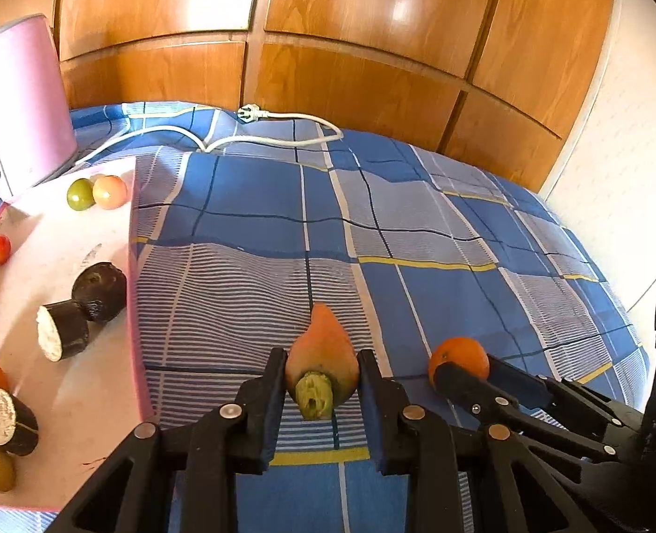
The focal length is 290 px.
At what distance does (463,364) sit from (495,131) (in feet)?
1.905

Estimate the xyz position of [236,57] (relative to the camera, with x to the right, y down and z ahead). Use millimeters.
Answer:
(-142, -337, 353)

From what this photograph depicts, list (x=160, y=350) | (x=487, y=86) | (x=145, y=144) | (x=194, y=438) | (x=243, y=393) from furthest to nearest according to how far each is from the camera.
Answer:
(x=487, y=86) → (x=145, y=144) → (x=160, y=350) → (x=243, y=393) → (x=194, y=438)

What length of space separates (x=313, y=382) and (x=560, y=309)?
34.3cm

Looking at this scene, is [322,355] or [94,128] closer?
[322,355]

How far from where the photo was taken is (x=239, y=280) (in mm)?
200

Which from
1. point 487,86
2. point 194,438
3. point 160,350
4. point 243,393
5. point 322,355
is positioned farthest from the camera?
point 487,86

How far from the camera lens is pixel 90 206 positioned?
20.8 cm

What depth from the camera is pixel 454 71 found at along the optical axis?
407 mm

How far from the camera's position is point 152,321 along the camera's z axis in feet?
0.513

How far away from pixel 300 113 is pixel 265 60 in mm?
116

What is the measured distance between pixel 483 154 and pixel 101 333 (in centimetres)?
70.5

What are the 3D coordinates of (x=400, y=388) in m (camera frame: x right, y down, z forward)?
(0.025, 0.042, 0.091)

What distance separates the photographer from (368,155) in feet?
1.329

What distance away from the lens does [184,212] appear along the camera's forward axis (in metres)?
0.240

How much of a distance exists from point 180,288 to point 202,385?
0.244 feet

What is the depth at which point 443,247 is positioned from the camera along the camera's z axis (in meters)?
0.291

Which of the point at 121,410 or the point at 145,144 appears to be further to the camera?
the point at 145,144

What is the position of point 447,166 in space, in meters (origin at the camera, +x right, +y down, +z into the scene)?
(0.217, -0.184, 0.470)

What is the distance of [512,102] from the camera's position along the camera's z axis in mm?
447

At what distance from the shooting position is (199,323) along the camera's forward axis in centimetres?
16.6

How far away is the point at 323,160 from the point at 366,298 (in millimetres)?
222

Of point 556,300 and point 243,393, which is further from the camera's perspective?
point 556,300
